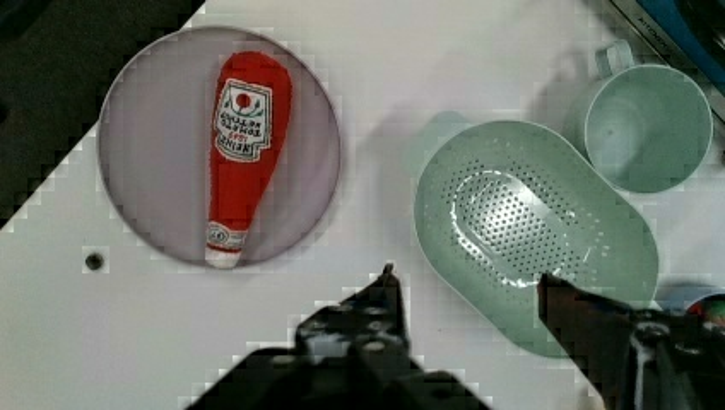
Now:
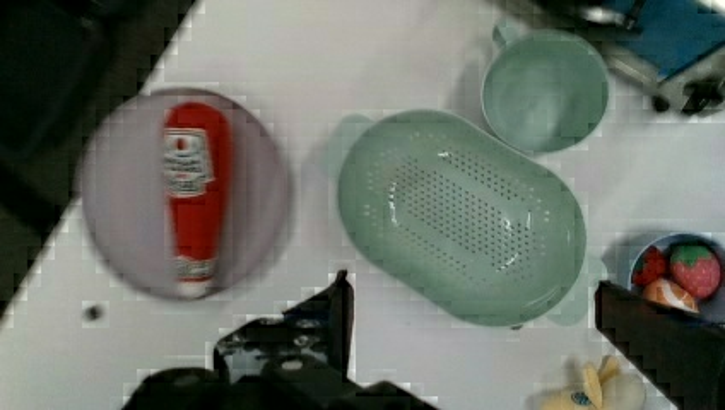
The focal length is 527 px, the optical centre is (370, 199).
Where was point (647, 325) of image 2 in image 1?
on the gripper
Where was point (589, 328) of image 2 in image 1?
[483, 357]
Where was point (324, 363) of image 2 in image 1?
on the gripper
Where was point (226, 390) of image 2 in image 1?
on the gripper
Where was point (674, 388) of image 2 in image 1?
on the gripper
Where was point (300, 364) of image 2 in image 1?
on the gripper
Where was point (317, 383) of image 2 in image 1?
on the gripper
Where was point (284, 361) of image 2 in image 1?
on the gripper
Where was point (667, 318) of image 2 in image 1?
on the gripper
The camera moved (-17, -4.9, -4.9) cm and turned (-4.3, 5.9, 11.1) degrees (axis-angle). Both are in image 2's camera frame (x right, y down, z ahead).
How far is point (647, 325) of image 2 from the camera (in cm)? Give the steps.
In image 1: it moves with the camera, so can't triangulate
Depth ≈ 14.3 cm
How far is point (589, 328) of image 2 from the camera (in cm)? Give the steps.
In image 1: (483, 357)
Lens distortion: small
With the camera's turn undone = (483, 357) rotated by (4.3, -5.9, -11.1) degrees = (449, 294)
Disparity in x = 449 − 589 = -140 px
Pixels from centre = 449 − 370 = 79 px
Depth = (focal length × move right − pixels from centre × move ahead) ÷ disparity = (527 × (-17) − 79 × (-4.9)) ÷ (-140) = (-8959 − (-387.1)) ÷ (-140) = -8571.9 ÷ (-140) = 61.2 cm
